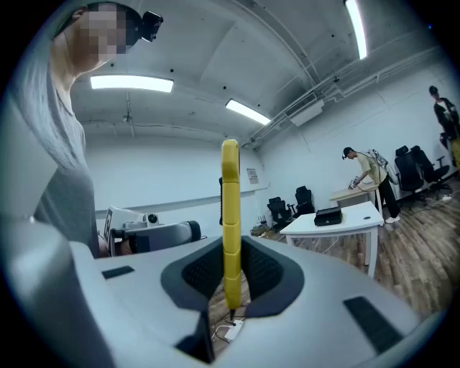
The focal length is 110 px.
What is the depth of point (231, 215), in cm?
8.8
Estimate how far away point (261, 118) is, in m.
2.100
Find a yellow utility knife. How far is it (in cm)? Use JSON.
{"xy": [231, 215], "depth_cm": 8.8}
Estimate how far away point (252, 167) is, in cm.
363.2
